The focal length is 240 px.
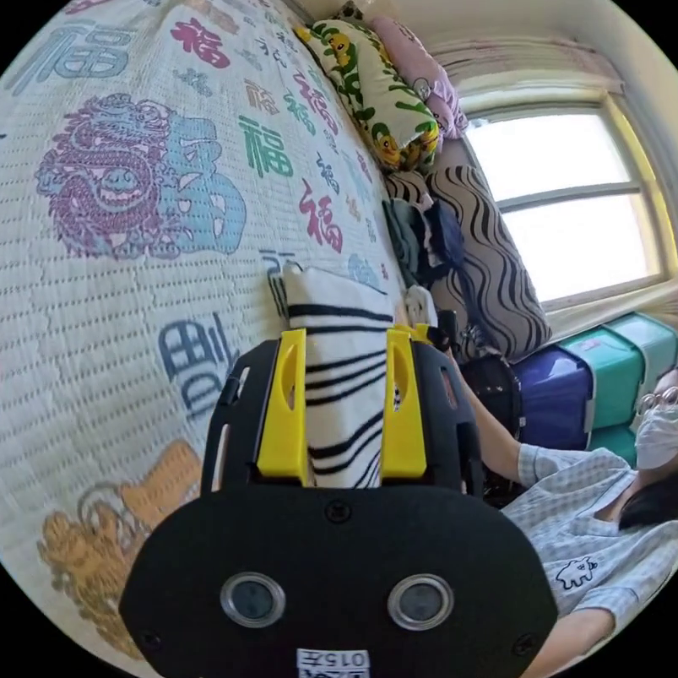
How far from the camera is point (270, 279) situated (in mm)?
251

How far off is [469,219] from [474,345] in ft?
2.257

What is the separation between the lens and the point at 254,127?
0.805ft

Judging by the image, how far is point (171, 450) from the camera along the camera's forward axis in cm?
13.3

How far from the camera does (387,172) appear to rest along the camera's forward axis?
44.35 inches

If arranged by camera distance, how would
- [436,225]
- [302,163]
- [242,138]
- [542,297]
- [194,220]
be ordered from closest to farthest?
1. [194,220]
2. [242,138]
3. [302,163]
4. [436,225]
5. [542,297]

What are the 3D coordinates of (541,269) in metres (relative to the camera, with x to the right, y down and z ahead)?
(1.507, -0.493, 1.325)

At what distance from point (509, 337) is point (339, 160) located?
3.775 feet

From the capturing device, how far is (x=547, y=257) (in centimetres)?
128.8

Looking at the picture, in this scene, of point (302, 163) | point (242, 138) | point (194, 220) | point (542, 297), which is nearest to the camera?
point (194, 220)

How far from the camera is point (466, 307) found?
114.5cm

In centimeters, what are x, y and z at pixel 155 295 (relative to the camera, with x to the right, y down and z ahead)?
(-13.3, -3.0, 14.0)

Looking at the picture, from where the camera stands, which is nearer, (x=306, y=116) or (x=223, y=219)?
(x=223, y=219)

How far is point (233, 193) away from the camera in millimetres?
211

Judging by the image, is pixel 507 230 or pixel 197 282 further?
pixel 507 230

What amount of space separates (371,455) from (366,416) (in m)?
0.066

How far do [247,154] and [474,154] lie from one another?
1.728 m

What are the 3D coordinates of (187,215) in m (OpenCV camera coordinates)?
(-0.133, -0.104, 0.163)

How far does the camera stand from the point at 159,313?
0.465 feet

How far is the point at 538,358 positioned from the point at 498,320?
0.320 m

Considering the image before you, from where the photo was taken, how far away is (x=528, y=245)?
1.335m

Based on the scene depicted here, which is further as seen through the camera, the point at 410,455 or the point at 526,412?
the point at 526,412

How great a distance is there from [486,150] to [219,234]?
2.103 metres
